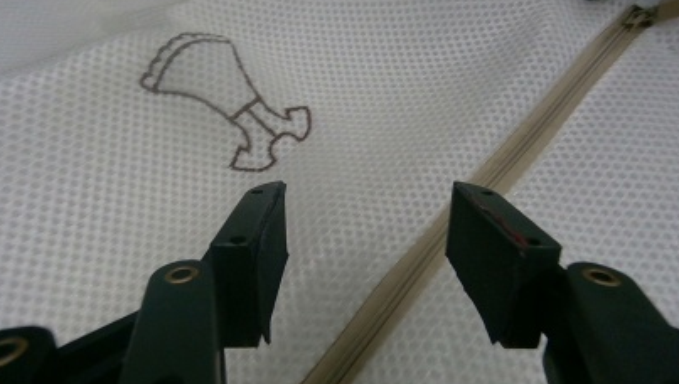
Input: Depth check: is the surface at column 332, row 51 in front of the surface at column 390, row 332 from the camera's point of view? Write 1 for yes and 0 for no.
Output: 0
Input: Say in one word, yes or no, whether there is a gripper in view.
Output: Yes
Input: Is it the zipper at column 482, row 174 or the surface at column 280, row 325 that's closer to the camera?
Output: the surface at column 280, row 325
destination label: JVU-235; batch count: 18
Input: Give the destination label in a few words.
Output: JVU-235
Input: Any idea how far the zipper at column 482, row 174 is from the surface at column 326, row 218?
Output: 7.7 centimeters
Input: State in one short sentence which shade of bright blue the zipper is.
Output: The zipper isn't blue; it is tan.
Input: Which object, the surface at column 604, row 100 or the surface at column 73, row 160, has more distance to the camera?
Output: the surface at column 604, row 100
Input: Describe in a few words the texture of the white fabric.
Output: Mesh with small holes
